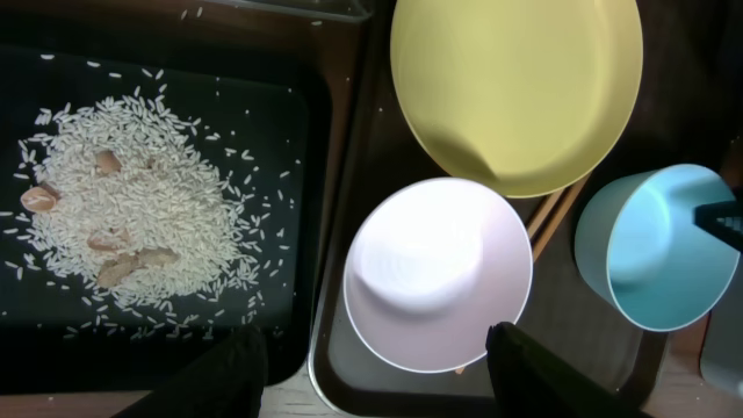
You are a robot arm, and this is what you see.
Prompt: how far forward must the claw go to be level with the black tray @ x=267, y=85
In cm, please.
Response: 17.0

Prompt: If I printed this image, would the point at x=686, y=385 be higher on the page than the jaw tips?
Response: no

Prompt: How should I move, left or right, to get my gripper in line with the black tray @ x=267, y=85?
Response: left

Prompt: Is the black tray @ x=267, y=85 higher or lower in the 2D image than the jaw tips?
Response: higher

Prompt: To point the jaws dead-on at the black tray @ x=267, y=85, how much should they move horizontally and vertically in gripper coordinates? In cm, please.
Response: left 6.5, up 3.9

